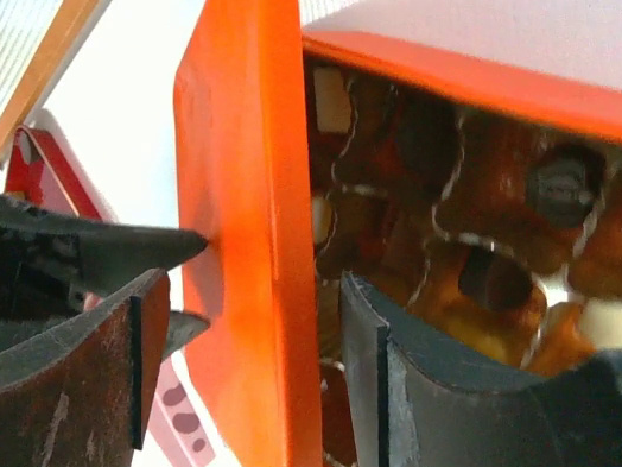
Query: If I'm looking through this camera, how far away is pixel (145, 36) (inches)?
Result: ~12.7in
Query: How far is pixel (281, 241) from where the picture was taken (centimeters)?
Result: ~13.8cm
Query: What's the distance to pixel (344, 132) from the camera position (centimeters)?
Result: ~21.9cm
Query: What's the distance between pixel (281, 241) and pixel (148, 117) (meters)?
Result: ~0.245m
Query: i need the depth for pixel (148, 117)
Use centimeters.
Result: ~34.4cm
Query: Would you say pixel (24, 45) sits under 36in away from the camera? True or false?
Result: true
